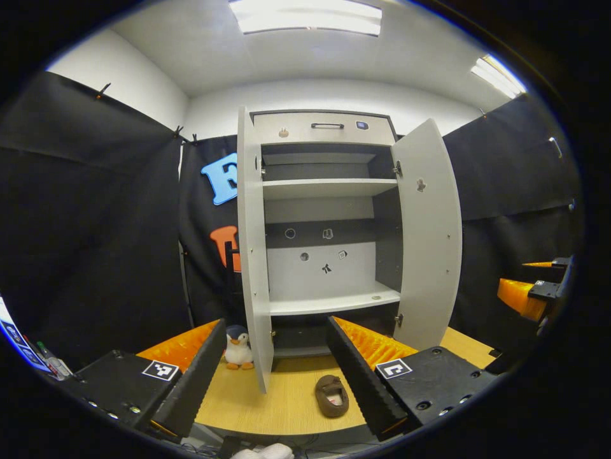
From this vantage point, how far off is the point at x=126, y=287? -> 589 mm
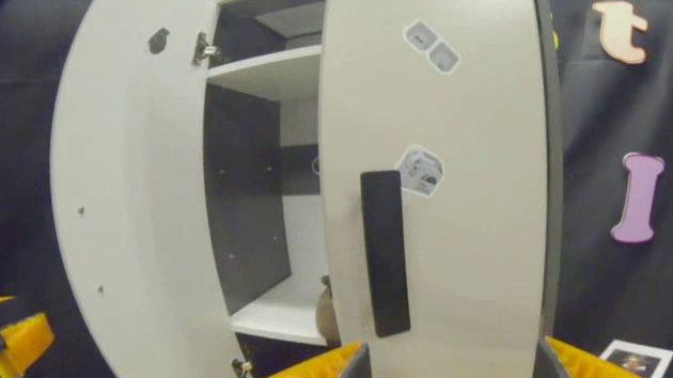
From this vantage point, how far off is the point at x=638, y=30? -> 658 mm
